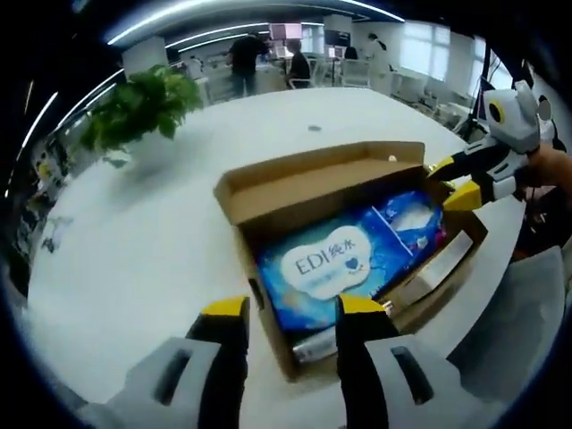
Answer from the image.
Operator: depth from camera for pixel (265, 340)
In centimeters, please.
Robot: Approximately 18.3 centimeters
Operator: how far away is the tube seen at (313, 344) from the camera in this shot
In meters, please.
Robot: Approximately 0.152 meters
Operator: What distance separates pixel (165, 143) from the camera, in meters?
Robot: Approximately 0.403 meters
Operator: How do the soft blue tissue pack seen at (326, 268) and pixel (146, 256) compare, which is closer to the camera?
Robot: The soft blue tissue pack seen at (326, 268)
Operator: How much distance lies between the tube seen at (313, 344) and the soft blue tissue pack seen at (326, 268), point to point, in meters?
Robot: Approximately 0.086 meters
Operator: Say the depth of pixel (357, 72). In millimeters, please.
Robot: Approximately 2468 millimeters
